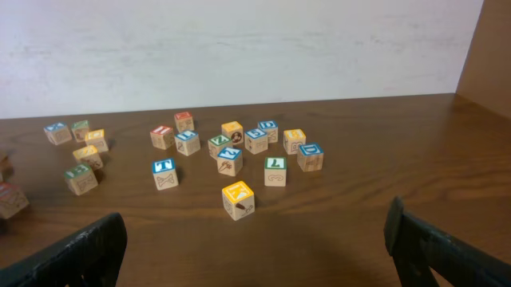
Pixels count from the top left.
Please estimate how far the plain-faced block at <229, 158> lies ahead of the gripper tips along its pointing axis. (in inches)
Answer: 10.3in
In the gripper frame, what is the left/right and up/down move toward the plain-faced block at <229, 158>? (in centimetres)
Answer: Left by 3.6cm, down by 10.6cm
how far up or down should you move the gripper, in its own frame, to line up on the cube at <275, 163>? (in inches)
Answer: Down by 4.1in
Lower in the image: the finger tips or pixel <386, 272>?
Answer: Pixel <386, 272>
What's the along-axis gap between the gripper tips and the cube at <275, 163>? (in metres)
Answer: 0.243m
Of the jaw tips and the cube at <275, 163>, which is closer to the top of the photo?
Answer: The cube at <275, 163>
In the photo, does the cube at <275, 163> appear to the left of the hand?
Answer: No
